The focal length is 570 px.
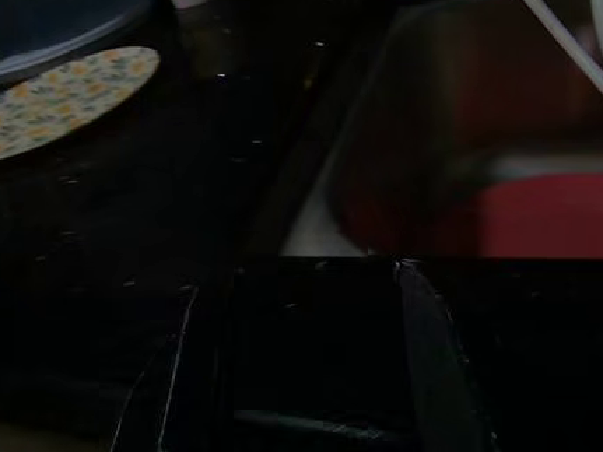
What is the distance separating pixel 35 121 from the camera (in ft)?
1.513

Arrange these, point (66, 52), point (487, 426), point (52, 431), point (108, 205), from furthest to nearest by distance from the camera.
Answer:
point (66, 52) → point (108, 205) → point (52, 431) → point (487, 426)

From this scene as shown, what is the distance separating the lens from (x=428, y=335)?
84 millimetres

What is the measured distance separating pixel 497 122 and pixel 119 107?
1.141ft

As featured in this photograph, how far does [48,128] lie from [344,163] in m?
0.249

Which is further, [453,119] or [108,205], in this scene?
[453,119]

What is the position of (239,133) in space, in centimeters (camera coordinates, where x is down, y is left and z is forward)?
(-5.6, 3.7, 33.2)

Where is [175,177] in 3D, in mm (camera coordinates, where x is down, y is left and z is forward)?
(-28, 70, 309)

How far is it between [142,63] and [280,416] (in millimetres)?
401

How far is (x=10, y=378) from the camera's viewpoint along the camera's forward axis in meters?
0.216

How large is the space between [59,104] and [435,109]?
1.101 ft

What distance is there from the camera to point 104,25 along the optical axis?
595 millimetres

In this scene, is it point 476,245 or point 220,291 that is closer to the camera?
point 220,291

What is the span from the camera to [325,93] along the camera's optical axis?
36.6 cm

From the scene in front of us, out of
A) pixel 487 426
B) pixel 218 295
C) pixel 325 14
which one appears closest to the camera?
pixel 487 426

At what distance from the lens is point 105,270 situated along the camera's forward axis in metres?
0.255

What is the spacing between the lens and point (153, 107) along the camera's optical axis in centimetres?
41.2

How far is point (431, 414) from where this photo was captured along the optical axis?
0.255ft

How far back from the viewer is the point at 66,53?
23.23 inches

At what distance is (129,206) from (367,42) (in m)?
0.245

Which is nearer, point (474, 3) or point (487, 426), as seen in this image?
point (487, 426)

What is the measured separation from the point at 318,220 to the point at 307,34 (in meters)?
0.212

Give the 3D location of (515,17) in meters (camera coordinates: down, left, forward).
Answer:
(-0.182, -0.185, 0.485)
